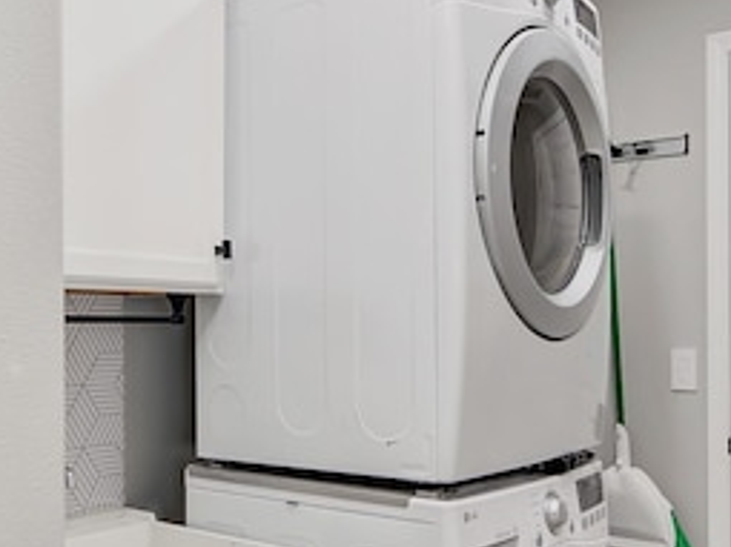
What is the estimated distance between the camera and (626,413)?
2954 mm

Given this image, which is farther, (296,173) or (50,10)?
(296,173)

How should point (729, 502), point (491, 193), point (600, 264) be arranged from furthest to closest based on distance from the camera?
point (729, 502) > point (600, 264) > point (491, 193)

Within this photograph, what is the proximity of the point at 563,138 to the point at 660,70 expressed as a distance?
1.11 metres

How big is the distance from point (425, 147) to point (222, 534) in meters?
0.89

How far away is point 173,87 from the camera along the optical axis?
1.80 meters

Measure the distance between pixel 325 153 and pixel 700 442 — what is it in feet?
5.44

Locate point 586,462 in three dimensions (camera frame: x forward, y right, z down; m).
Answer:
(2.04, 0.48, 0.42)

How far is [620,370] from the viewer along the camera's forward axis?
9.64ft

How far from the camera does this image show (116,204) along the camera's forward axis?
1.67 m

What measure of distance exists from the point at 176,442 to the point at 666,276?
1575 mm

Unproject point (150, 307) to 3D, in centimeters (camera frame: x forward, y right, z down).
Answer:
(214, -49, 8)

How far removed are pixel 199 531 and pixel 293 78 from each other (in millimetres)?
923

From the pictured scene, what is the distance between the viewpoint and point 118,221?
1.67 meters

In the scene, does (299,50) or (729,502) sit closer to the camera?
(299,50)

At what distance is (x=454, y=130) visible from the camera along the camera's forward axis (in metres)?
1.62

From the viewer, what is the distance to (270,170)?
73.6 inches

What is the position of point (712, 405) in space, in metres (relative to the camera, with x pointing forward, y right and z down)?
(2.78, 1.02, 0.39)

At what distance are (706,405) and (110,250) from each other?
1906 mm

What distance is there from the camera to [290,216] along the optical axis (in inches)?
72.1

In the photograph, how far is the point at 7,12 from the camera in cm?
106

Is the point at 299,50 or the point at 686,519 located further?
the point at 686,519

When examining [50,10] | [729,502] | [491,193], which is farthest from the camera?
[729,502]
